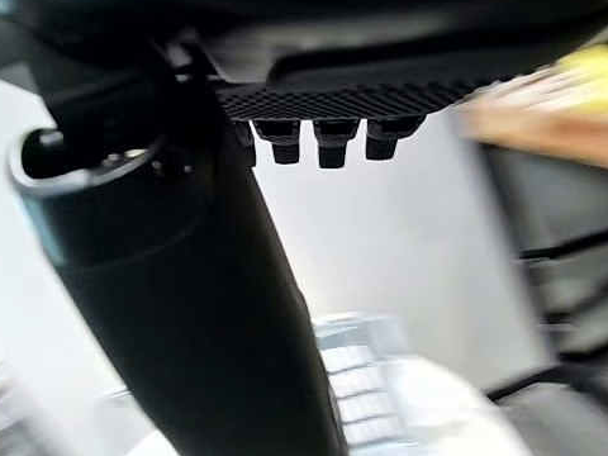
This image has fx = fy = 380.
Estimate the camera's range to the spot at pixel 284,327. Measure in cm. 7.3
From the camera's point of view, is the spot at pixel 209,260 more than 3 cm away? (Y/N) Y
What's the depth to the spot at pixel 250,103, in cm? 7.2
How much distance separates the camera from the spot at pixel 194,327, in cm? 6.4
